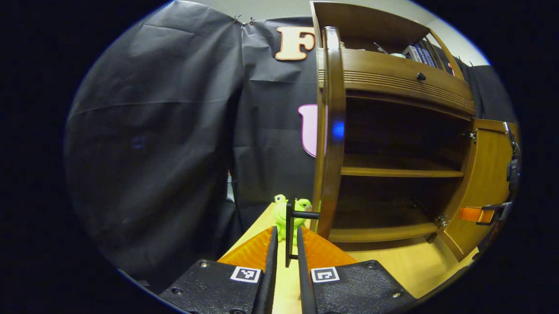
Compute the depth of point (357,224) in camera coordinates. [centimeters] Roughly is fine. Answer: 49 cm
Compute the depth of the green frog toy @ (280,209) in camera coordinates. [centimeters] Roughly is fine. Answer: 55 cm
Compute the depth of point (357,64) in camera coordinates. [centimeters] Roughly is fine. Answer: 28 cm
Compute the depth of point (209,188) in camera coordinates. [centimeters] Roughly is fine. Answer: 56 cm
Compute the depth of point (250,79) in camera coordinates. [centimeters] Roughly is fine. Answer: 66 cm
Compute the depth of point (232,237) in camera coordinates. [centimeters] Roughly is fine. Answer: 77 cm
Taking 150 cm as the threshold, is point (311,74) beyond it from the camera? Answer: no
